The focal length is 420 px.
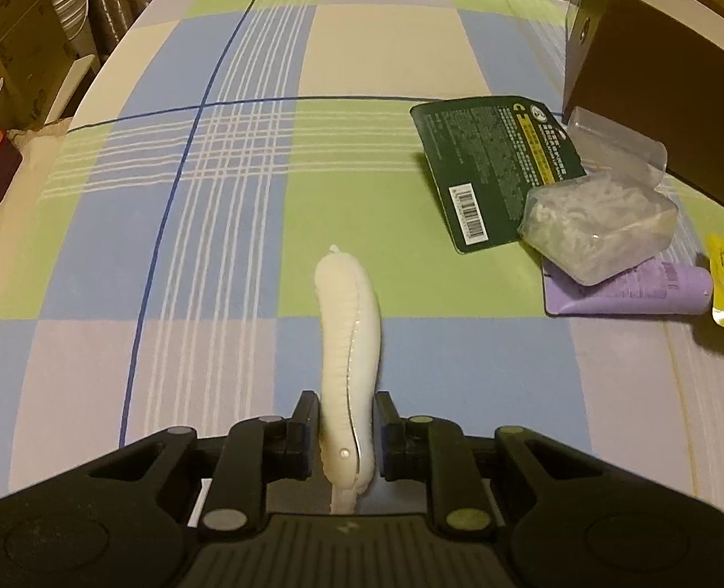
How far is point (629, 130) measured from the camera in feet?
0.77

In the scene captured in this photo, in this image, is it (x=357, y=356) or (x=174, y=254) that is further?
(x=174, y=254)

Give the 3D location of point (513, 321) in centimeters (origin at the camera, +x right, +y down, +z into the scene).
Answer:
(7.4, 1.3, 19.4)

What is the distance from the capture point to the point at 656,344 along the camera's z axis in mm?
189

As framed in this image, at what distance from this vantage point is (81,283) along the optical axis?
0.20 metres

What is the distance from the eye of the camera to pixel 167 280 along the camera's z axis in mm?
200

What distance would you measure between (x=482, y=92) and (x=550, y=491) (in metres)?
0.29

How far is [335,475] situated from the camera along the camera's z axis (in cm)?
13.4

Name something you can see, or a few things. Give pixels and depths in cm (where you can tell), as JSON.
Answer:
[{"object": "brown cardboard box", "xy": [690, 112]}, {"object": "white ribbed hair clip", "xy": [347, 351], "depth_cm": 15.7}, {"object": "dark green packet", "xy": [489, 168], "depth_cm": 21.5}, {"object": "purple tube", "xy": [628, 291], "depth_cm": 18.4}]

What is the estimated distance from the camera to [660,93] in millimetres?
207

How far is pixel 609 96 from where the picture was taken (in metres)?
0.23

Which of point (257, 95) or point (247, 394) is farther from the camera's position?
point (257, 95)

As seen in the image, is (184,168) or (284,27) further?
(284,27)

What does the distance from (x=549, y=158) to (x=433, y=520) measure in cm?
22.7

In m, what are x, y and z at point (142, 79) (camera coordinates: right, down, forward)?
(-0.187, -0.186, 0.286)

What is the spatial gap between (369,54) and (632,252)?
247mm

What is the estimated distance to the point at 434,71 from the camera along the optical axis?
29.0 cm

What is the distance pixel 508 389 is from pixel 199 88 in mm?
296
